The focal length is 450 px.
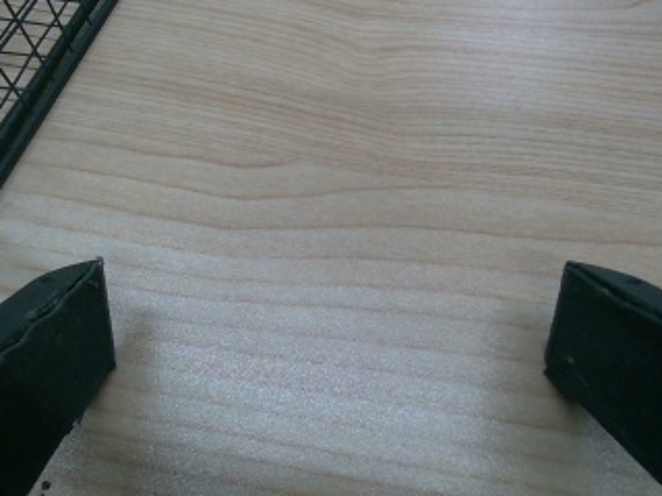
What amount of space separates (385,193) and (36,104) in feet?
0.330

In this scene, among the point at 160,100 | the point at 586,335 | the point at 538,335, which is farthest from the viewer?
the point at 160,100

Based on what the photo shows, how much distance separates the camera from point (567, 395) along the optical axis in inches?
3.82

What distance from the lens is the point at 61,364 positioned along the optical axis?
2.49 inches

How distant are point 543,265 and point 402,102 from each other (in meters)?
0.058

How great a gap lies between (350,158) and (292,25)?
55 millimetres

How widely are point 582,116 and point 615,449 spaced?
0.288 feet

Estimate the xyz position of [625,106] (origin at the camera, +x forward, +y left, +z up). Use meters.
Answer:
(0.137, -0.084, 0.041)

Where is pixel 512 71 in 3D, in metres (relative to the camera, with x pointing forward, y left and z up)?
(0.140, -0.054, 0.053)

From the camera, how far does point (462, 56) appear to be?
14.1cm

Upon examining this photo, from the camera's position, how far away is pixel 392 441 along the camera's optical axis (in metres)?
0.090

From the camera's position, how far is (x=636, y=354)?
2.79 inches

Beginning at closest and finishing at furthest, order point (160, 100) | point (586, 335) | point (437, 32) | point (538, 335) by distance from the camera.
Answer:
1. point (586, 335)
2. point (538, 335)
3. point (160, 100)
4. point (437, 32)

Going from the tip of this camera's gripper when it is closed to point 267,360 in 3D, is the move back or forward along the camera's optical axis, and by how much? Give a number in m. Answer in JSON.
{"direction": "back", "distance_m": 0.018}

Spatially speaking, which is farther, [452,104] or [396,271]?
[452,104]

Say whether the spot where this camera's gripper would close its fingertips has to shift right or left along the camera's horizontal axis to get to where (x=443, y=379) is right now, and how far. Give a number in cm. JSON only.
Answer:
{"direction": "right", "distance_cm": 2.5}

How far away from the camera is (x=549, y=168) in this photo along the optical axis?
124 mm

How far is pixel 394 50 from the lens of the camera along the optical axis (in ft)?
0.461

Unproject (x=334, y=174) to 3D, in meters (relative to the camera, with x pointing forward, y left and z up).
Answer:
(0.118, -0.001, 0.019)

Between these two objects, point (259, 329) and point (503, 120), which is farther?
point (503, 120)

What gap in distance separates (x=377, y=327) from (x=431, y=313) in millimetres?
13

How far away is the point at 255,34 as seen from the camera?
0.140 meters

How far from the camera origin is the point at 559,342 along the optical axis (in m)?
0.084

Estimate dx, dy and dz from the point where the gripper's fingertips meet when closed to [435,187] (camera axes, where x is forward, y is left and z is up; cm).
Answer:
(0.6, -2.8, 2.2)

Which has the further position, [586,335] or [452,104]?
[452,104]

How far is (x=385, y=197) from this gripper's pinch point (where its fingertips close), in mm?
25

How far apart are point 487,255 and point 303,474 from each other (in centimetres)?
6.4
